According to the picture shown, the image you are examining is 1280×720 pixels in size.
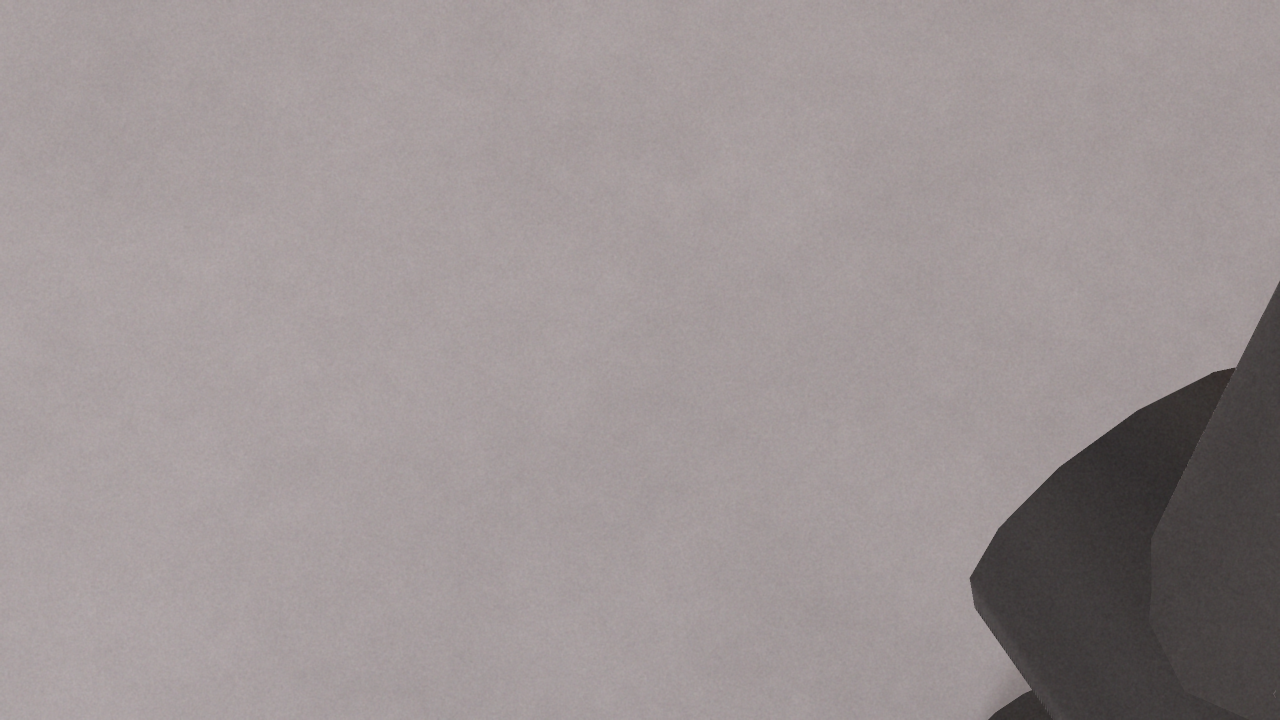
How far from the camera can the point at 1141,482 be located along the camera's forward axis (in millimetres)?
416

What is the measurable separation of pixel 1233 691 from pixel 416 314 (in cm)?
34.9

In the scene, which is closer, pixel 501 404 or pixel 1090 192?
pixel 501 404

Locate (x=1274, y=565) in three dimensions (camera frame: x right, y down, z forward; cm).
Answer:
(10.9, 3.5, 35.9)

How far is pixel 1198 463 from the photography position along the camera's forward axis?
0.382m

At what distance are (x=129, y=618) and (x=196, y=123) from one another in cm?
18.7

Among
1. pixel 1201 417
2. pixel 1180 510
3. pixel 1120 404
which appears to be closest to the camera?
pixel 1180 510

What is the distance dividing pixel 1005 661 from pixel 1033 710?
0.152ft

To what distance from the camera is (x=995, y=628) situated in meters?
0.453

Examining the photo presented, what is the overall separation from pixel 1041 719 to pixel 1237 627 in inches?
7.56

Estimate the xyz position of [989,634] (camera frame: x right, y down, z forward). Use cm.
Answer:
(10.3, 8.1, 61.5)

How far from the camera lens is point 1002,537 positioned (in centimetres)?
43.2

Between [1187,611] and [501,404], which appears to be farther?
[501,404]

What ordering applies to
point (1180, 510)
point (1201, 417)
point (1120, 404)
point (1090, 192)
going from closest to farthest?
point (1180, 510), point (1201, 417), point (1120, 404), point (1090, 192)

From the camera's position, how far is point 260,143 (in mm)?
717

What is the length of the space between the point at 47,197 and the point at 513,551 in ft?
0.688

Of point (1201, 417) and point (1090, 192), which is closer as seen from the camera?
point (1201, 417)

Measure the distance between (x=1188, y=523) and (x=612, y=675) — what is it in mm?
257

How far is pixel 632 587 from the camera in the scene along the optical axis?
625 mm

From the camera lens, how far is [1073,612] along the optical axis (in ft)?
1.378

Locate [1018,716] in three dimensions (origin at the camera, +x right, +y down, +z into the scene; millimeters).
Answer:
(102, 96, 564)

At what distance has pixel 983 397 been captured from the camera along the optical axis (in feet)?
2.162

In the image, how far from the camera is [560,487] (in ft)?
2.111
